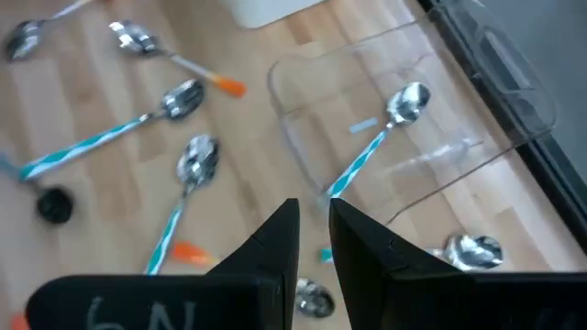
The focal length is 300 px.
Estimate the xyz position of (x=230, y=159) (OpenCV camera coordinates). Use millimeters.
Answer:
(-69, -3, 339)

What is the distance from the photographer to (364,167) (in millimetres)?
357

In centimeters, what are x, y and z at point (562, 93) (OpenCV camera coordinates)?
(39.8, -10.2, 43.3)

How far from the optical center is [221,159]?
337 millimetres

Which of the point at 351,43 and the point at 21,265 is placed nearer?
the point at 21,265

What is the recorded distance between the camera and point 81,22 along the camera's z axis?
365mm

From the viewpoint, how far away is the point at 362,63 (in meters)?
0.40

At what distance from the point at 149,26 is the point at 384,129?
32.3 cm

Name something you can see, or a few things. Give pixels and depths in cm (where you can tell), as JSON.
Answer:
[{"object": "clear bin", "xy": [503, 101]}, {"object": "spoon", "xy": [378, 143], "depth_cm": 35.4}]

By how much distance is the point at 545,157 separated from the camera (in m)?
0.38

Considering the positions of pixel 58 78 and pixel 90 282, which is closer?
pixel 90 282

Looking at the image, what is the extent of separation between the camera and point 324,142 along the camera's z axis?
0.36 meters

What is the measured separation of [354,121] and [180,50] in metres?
0.23

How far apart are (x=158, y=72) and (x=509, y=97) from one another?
456 mm

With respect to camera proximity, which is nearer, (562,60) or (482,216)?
(482,216)

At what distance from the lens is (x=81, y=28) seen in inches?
14.28

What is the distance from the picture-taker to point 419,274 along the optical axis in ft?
0.19

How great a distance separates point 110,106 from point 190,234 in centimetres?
17.4
